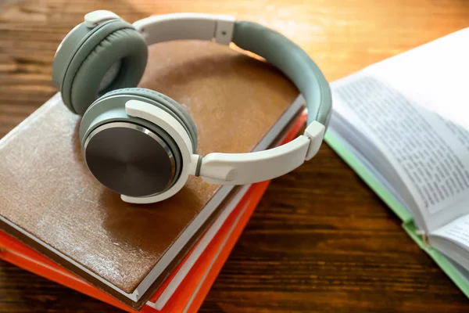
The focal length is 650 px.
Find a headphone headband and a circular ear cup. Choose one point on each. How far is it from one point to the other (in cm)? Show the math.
Headphone headband: at (253, 44), depth ≈ 51.2 cm
Circular ear cup: at (163, 106), depth ≈ 37.8 cm
Difference across the image ≈ 8.1 cm
Depth difference = 51.2 - 37.8 = 13.4 cm
Total distance = √(difference across the image² + depth difference²) = √(8.1² + 13.4²) = 15.7 cm
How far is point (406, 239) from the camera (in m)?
0.462
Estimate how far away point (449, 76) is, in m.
0.516
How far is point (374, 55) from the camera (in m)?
0.586
